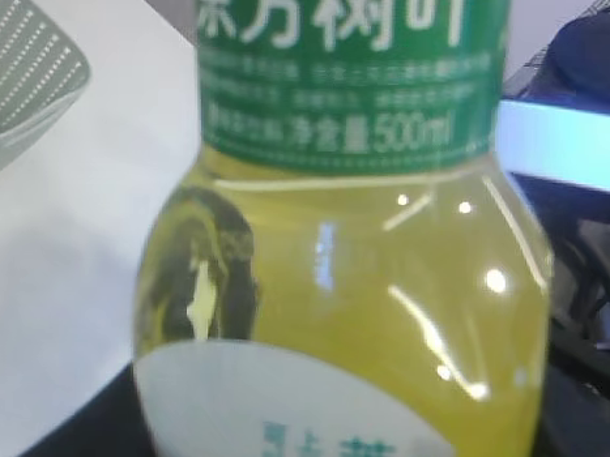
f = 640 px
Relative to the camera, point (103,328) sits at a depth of 42.6 cm.
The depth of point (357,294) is 6.6 cm.
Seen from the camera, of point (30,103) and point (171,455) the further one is point (30,103).
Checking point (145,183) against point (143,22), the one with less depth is point (145,183).
